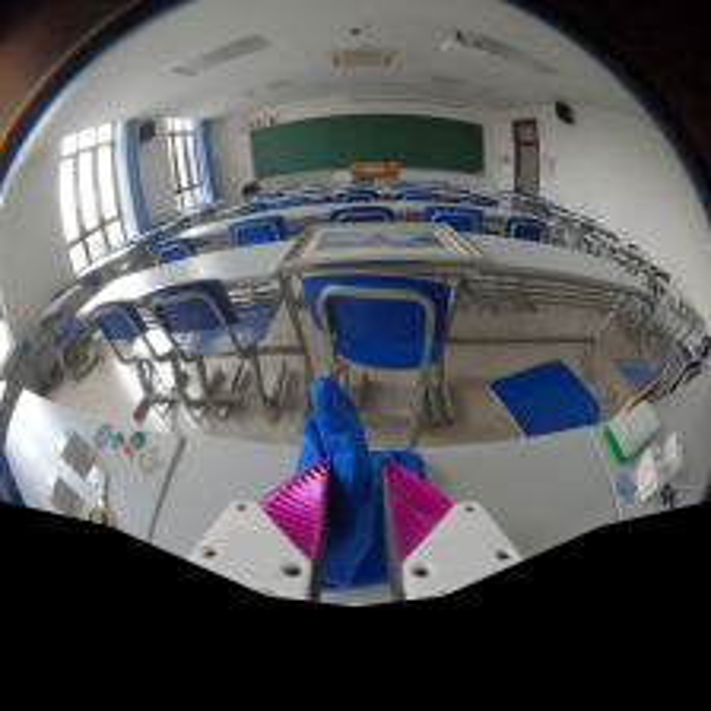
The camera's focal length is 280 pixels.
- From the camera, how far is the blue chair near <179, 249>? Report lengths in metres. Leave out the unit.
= 1.494
